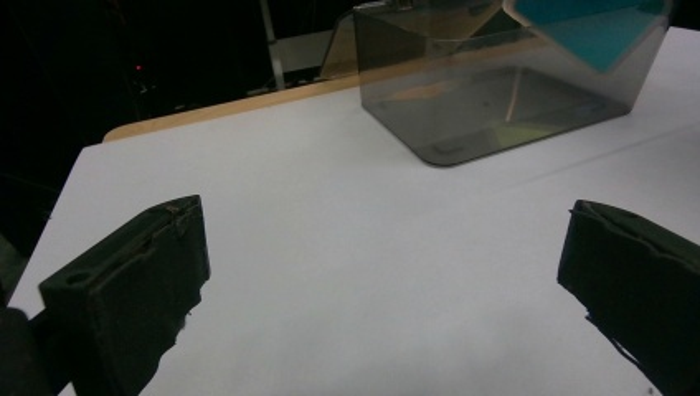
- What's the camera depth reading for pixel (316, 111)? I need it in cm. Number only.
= 38.7
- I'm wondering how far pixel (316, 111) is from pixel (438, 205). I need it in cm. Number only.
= 19.6
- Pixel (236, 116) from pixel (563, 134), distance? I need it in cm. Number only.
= 32.2
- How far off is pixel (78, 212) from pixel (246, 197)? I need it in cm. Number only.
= 13.2
